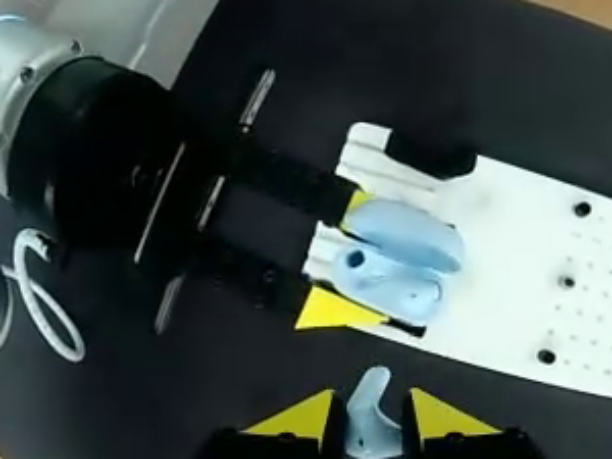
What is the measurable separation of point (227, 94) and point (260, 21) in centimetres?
8.6

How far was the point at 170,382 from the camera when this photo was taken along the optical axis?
35.2 centimetres

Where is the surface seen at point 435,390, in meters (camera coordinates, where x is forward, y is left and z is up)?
(0.301, -0.095, -0.123)

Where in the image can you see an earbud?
[372, 421]

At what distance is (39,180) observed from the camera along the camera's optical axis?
0.13m

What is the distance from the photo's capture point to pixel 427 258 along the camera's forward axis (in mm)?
159

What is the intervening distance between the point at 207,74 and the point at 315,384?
29.9 cm

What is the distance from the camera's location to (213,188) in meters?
0.19

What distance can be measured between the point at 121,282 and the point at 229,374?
136mm

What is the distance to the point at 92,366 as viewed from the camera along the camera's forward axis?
14.76 inches

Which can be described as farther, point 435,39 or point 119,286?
point 119,286

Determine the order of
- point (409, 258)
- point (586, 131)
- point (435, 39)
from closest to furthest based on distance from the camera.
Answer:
point (409, 258) < point (586, 131) < point (435, 39)

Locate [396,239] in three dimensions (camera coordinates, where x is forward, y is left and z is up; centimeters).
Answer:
(16.2, -3.4, -0.4)

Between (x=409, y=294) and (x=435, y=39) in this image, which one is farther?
(x=435, y=39)

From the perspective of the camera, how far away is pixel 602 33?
1.041ft

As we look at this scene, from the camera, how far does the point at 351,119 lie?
1.165 feet

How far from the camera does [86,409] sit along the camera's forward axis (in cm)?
37.0

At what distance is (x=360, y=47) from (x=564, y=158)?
205 mm
